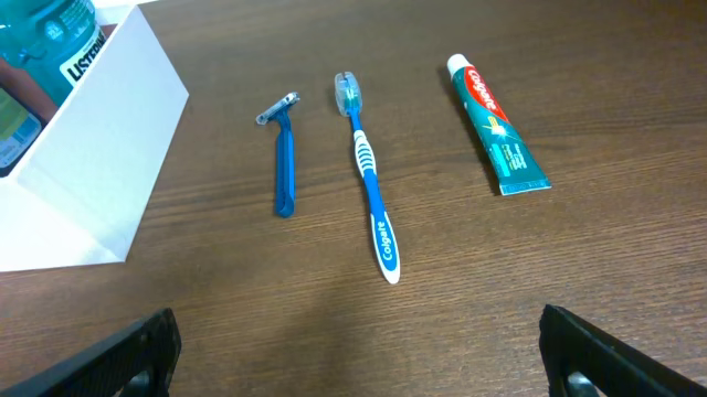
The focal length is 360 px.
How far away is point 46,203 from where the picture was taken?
0.649 ft

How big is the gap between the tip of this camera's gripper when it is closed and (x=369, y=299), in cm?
12.5

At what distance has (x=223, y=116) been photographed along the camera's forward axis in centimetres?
34.0

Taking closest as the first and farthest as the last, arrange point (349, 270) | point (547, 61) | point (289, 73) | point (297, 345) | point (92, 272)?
point (297, 345) < point (349, 270) < point (92, 272) < point (547, 61) < point (289, 73)

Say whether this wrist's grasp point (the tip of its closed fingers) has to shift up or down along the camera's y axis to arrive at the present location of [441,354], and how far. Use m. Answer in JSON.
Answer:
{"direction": "down", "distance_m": 0.050}

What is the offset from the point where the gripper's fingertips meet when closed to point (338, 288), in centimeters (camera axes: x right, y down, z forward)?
(-0.7, 2.2, 12.7)

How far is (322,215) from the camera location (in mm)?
256

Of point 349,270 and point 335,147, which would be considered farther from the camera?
point 335,147

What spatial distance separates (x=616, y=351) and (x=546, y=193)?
19.5 cm

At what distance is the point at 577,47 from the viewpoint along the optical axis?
0.333 metres

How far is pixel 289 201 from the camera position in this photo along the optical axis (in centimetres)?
25.9

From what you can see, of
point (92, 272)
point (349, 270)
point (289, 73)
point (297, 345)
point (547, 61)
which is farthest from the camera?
point (289, 73)

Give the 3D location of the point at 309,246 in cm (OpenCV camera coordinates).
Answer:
(-2.7, 3.3, 24.3)

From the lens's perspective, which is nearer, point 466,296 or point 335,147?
point 466,296

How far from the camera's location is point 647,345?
0.182m

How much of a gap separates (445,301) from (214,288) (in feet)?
0.480

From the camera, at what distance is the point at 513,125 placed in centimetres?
28.5

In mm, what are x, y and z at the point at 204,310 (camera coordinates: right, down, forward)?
(-92, 72, 225)

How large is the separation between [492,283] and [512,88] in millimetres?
186

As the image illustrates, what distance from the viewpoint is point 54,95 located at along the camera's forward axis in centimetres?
24.8

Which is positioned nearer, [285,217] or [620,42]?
[285,217]

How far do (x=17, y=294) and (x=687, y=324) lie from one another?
41.5 cm

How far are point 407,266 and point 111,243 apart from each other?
198mm

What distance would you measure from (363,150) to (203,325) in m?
0.163

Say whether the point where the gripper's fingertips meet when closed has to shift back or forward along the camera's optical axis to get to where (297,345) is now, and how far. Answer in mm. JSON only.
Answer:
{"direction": "forward", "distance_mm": 110}

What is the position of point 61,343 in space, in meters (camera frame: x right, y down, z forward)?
(-0.183, 0.093, 0.224)

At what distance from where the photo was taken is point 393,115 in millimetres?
310
